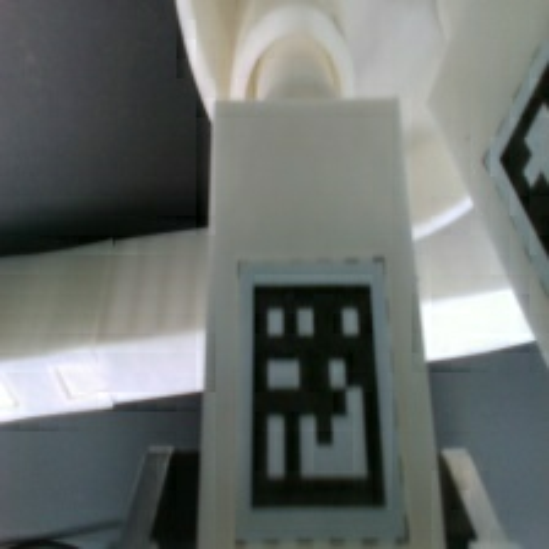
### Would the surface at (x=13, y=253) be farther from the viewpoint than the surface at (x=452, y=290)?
yes

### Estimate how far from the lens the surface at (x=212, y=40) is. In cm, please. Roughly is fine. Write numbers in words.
nine centimetres

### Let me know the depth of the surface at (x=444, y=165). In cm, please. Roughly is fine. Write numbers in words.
twelve centimetres

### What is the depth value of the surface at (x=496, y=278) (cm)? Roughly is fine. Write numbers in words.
fourteen centimetres

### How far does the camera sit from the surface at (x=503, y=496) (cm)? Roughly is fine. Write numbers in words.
twenty-seven centimetres

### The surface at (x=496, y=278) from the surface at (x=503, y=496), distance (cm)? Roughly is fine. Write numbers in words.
eighteen centimetres

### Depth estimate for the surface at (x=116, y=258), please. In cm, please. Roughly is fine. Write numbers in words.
fifteen centimetres

